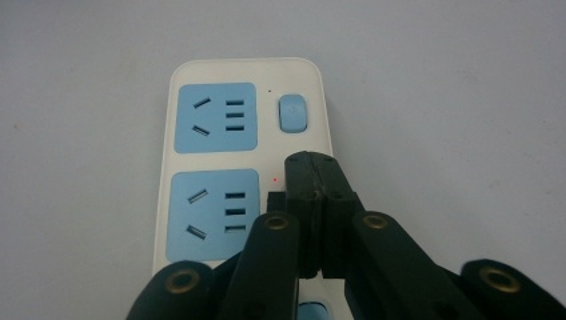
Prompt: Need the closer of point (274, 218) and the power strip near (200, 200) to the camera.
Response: That would be point (274, 218).

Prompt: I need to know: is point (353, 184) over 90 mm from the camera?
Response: Yes.

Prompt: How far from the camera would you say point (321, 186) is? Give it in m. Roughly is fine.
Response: Estimated at 0.08 m.

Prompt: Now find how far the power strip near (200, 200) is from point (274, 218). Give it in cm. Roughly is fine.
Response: It's about 5 cm.

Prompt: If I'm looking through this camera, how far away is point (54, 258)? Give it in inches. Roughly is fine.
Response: Around 5 in.

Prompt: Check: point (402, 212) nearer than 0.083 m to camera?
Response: No.

